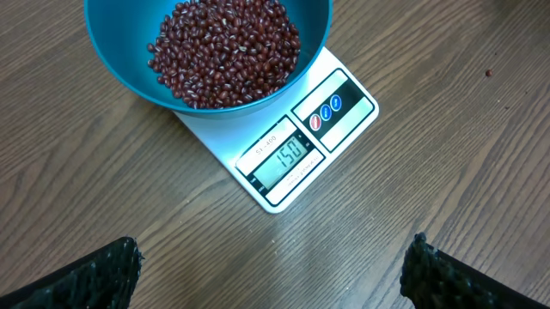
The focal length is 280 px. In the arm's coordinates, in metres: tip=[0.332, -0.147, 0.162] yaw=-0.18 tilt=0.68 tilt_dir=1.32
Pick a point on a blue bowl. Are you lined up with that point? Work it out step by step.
Blue bowl: pixel (123, 21)
Spot straight below the gripper: (265, 231)
Error right in the image ≈ -0.113 m
Error up in the image ≈ 0.159 m
Image right, in the arm's axes = (cos(yaw), sin(yaw)) = (cos(-0.18), sin(-0.18)) = (0.984, -0.179)
Image up, in the arm's axes = (-sin(yaw), cos(yaw)) = (0.179, 0.984)
Move = error right × image right + error up × image up = -0.113 × (0.984, -0.179) + 0.159 × (0.179, 0.984) = (-0.083, 0.177) m
New position = tip + move = (0.332, -0.147) + (-0.083, 0.177) = (0.249, 0.030) m
Distance to move = √((-0.083)² + 0.177²) = 0.195 m
Lined up (within 0.02 m)? 0.195 ≥ 0.02, so no
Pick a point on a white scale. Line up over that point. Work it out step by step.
White scale: pixel (276, 146)
Spot straight below the gripper: (265, 231)
Error right in the image ≈ 0.008 m
Error up in the image ≈ 0.077 m
Image right, in the arm's axes = (cos(yaw), sin(yaw)) = (cos(-0.18), sin(-0.18)) = (0.984, -0.179)
Image up, in the arm's axes = (-sin(yaw), cos(yaw)) = (0.179, 0.984)
Move = error right × image right + error up × image up = 0.008 × (0.984, -0.179) + 0.077 × (0.179, 0.984) = (0.022, 0.074) m
New position = tip + move = (0.332, -0.147) + (0.022, 0.074) = (0.354, -0.073) m
Distance to move = √(0.022² + 0.074²) = 0.077 m
Lined up before moving (within 0.02 m)? 0.077 ≥ 0.02, so no
